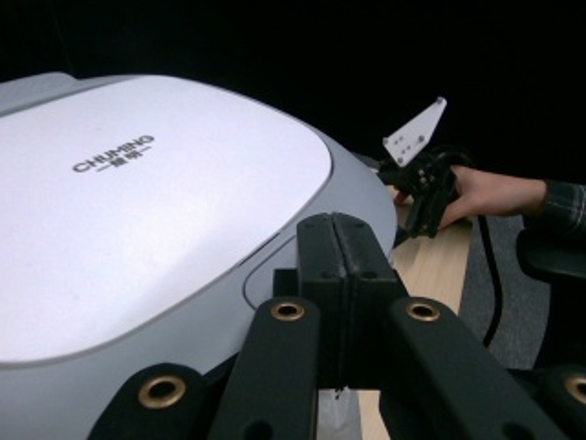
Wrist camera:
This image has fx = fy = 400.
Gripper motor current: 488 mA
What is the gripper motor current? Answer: 488 mA
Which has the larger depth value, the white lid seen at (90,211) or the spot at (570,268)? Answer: The spot at (570,268)
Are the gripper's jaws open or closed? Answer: Closed
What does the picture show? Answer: A black gripper in front of a white and grey CHUMING appliance, with a person's hand holding a black mechanical device on the right.
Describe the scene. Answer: A large white and grey appliance marked CHUMING fills the left side, with a black gripper in front of it. On the right, a person's hand holds a black mechanical device with a white plate attached, next to a light wooden surface. The background is very dark.
